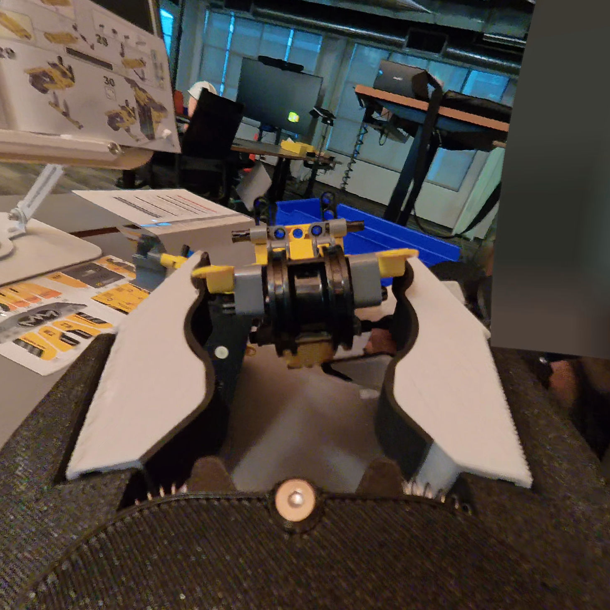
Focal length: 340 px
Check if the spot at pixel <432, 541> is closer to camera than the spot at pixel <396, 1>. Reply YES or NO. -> YES
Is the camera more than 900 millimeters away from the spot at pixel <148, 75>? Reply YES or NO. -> NO
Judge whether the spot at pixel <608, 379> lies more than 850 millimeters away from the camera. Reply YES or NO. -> NO
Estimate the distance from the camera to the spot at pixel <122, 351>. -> 84 millimeters
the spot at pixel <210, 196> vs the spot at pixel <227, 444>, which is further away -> The spot at pixel <210, 196>
